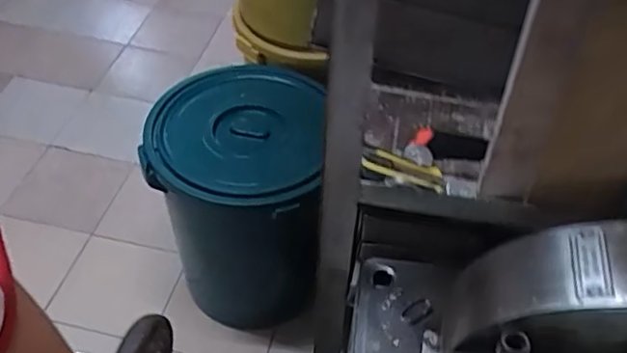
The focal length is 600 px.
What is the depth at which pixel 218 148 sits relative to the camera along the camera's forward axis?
1.315 metres

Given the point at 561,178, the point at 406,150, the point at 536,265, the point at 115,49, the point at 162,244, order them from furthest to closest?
the point at 115,49
the point at 162,244
the point at 406,150
the point at 561,178
the point at 536,265

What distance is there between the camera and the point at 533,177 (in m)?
0.625

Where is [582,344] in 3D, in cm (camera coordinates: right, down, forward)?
(20.0, 12.5, 44.9)

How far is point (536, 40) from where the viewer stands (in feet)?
1.713

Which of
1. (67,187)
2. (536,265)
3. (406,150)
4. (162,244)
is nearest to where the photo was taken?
(536,265)

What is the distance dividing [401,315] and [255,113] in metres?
0.575

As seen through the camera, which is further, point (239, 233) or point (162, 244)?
point (162, 244)

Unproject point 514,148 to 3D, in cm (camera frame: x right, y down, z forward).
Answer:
(19.8, -2.8, 59.4)

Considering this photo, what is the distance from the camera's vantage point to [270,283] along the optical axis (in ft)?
5.041

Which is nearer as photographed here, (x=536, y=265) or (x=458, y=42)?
(x=536, y=265)

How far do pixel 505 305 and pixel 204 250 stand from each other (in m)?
1.217

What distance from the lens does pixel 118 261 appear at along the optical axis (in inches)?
69.17

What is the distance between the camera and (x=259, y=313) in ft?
5.294

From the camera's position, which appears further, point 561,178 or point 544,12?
point 561,178

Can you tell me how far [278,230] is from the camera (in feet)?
4.534

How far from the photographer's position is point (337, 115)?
60.7 cm

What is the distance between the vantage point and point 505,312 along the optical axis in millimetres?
451

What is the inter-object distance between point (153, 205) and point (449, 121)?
3.822 ft

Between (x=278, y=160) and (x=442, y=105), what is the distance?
55.7 centimetres

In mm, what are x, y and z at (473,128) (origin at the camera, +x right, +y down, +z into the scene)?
(198, -59, 749)

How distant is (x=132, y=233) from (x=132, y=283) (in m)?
0.145

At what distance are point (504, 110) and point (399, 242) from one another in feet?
1.906
